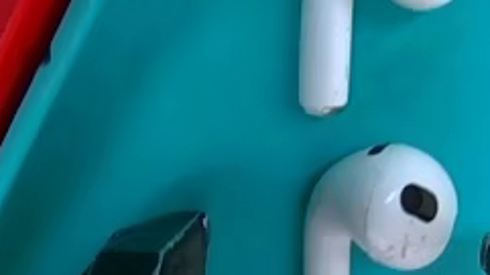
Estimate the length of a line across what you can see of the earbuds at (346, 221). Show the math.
Real span ≈ 1.4 cm
Edge pixels: (313, 185), (389, 268)
Span in pixels = √((389 - 313)² + (268 - 185)²) = 113 px
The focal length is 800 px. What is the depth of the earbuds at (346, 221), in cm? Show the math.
Depth = focal length · real span / span in pixels = 800 · 1.4 / 113 = 9.9 cm
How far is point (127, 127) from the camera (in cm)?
9.8
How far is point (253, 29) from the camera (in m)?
0.096
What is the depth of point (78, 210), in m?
0.101
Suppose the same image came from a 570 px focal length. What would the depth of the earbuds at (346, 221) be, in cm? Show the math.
Depth = focal length · real span / span in pixels = 570 · 1.4 / 113 = 7.1 cm
